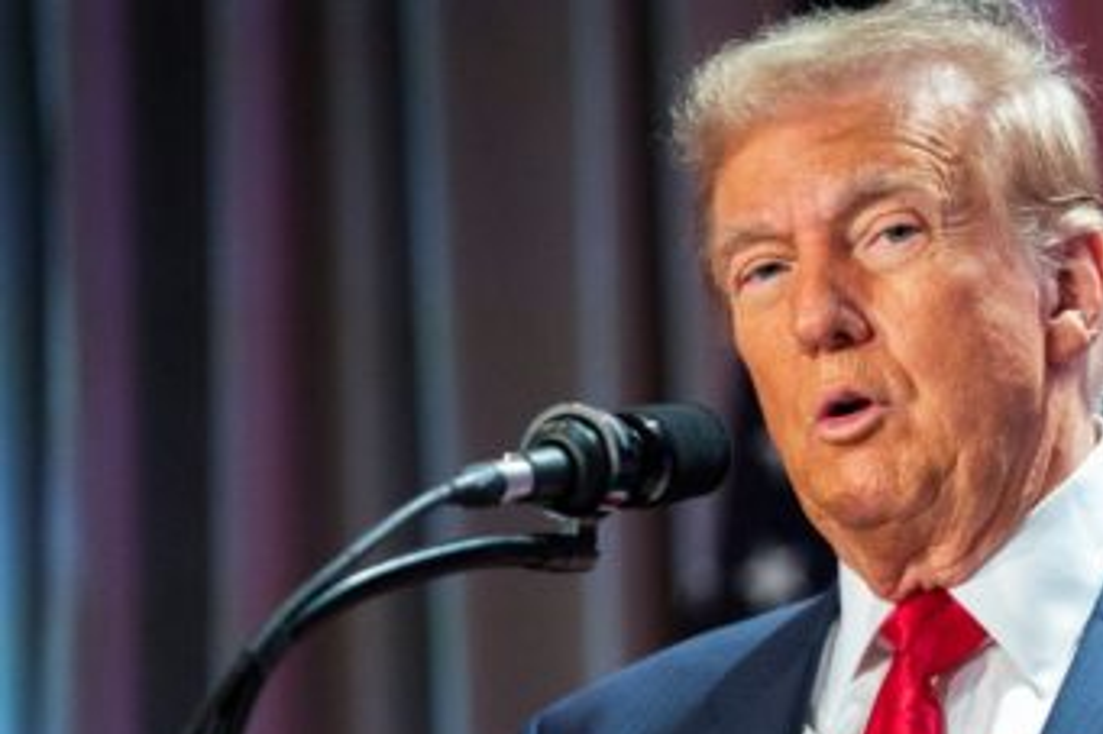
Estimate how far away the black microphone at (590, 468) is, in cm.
422.9
